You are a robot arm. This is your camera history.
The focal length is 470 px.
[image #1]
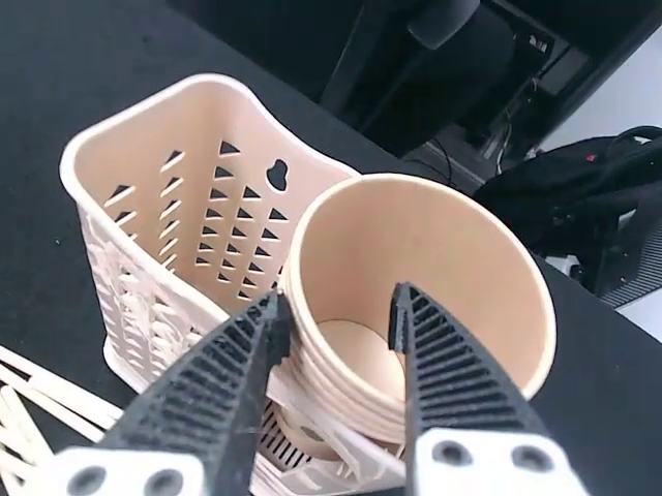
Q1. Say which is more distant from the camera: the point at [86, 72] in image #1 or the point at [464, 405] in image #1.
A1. The point at [86, 72] in image #1 is farther.

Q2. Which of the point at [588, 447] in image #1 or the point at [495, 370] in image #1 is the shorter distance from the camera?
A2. The point at [495, 370] in image #1 is nearer the lens.

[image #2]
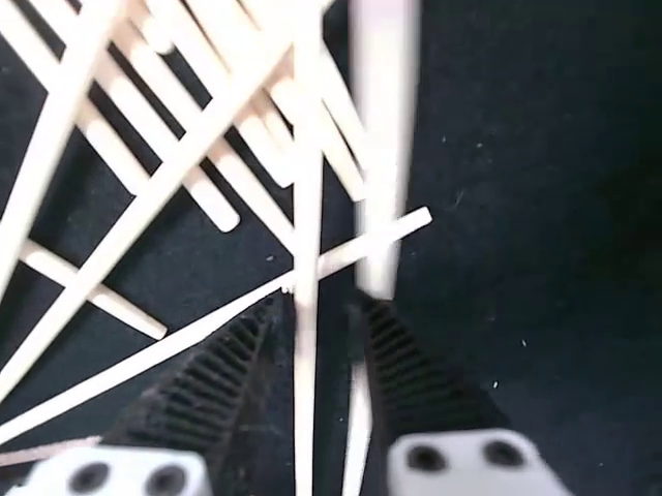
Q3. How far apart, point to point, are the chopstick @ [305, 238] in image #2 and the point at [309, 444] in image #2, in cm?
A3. It comes to 7.9 cm.

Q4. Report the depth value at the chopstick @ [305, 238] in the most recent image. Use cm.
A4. That's 12.1 cm.

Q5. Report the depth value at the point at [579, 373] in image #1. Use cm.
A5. 36.3 cm or so.

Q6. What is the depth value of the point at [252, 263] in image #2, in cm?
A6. 12.6 cm or so.

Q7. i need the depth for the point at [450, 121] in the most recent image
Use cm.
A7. Close to 10.7 cm.

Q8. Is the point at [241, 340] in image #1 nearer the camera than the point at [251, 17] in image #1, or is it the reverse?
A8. It's the point at [241, 340] in image #1.

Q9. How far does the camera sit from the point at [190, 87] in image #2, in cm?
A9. Estimated at 10.5 cm.

